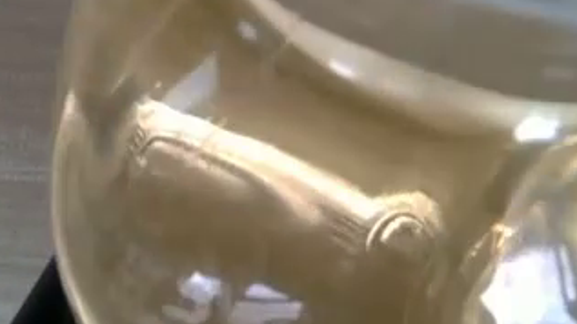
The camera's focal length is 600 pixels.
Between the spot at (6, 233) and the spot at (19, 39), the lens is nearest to the spot at (6, 233).
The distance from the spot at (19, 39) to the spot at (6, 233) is 9.1 cm.
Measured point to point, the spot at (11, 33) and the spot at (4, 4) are 1.8 cm apart.
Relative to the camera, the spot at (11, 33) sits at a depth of 24.6 cm.
